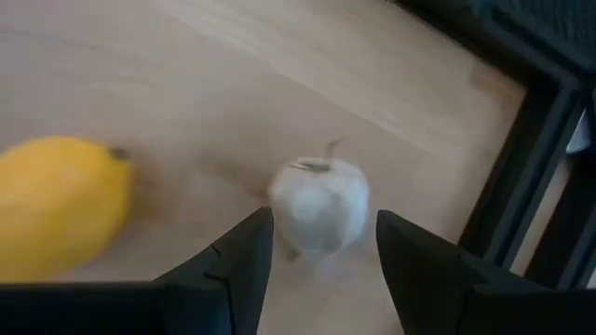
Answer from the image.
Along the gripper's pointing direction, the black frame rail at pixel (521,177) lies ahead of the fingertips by 52 millimeters.
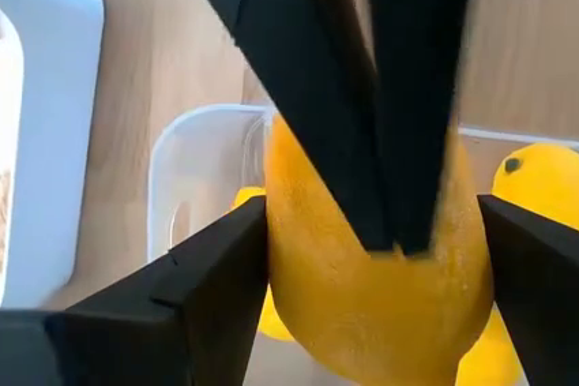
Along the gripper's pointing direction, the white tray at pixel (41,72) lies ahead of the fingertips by 75 millimeters.
